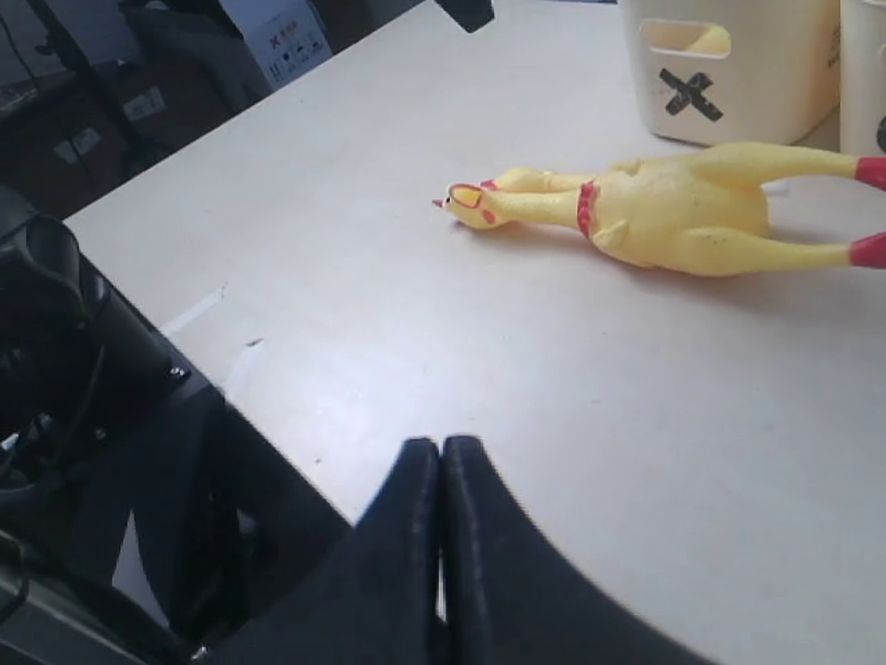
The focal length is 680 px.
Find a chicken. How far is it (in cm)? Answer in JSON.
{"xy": [687, 214], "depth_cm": 45.8}
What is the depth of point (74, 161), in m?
1.876
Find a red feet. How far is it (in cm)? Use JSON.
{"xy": [868, 250], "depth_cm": 38.6}
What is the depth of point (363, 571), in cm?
7.6
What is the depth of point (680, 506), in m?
0.379
